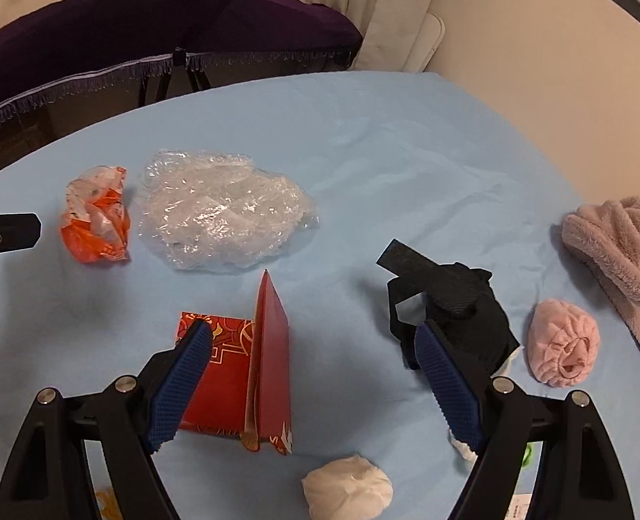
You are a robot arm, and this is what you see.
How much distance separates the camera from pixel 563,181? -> 487 mm
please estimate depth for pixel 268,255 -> 244 mm
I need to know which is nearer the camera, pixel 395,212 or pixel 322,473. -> Pixel 322,473
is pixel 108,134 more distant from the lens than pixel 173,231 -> Yes
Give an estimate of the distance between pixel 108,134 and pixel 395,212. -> 374 mm
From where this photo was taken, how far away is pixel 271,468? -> 159 mm
